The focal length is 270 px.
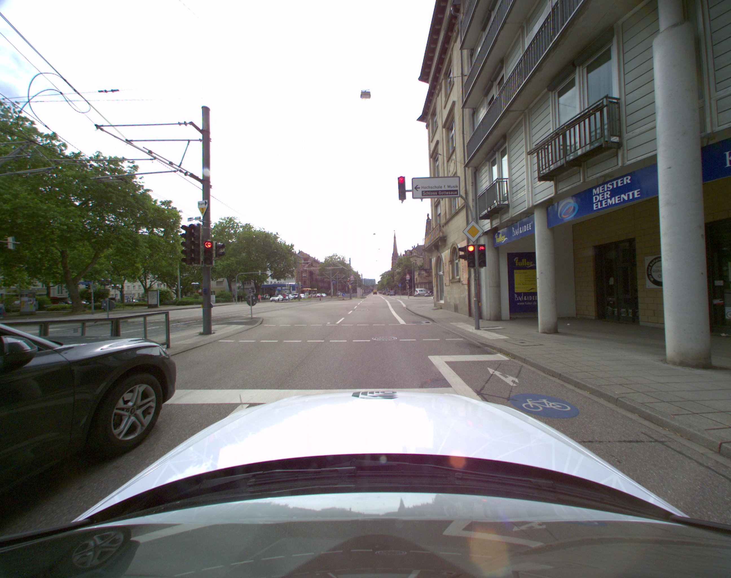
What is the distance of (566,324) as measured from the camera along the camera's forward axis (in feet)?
32.1

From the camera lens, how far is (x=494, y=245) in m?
12.0

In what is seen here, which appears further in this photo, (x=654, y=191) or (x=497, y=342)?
(x=497, y=342)

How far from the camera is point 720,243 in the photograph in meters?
11.8

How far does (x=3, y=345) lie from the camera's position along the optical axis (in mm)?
1854

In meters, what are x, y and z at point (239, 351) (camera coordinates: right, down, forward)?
(-3.27, 1.57, 6.80)

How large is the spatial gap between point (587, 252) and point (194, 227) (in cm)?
1501

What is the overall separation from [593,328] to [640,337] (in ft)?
5.96

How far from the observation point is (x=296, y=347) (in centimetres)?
723

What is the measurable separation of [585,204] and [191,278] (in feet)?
270

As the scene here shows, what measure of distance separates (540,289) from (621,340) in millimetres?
2311

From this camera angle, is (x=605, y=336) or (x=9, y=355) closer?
(x=9, y=355)

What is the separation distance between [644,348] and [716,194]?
4.99m

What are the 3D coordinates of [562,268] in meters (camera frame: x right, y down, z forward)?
(8.52, -0.82, 12.16)

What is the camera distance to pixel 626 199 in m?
5.98

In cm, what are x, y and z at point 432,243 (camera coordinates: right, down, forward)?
(439, -310, 1949)

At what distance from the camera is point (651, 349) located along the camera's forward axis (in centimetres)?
574

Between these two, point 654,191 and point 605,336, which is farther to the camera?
point 605,336

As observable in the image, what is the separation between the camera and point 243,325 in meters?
12.0

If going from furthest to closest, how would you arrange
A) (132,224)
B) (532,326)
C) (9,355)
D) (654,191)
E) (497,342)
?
1. (132,224)
2. (532,326)
3. (497,342)
4. (654,191)
5. (9,355)

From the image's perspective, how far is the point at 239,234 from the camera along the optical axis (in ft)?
232

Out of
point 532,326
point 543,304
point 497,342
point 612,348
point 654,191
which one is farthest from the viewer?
point 532,326

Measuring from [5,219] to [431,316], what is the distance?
34318 millimetres
